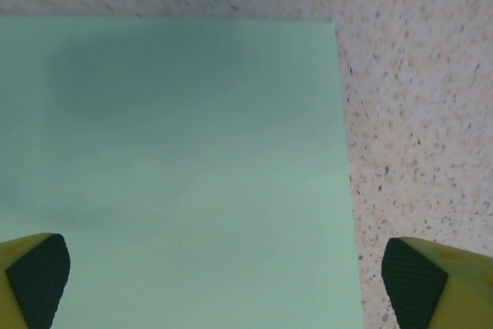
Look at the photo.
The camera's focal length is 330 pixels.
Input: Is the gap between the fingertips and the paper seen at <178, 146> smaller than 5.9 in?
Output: Yes.
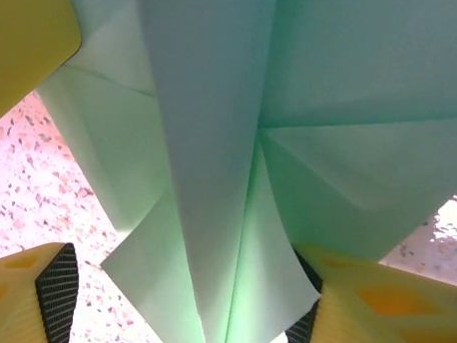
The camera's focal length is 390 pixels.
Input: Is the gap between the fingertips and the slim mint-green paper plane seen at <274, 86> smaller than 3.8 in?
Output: Yes.
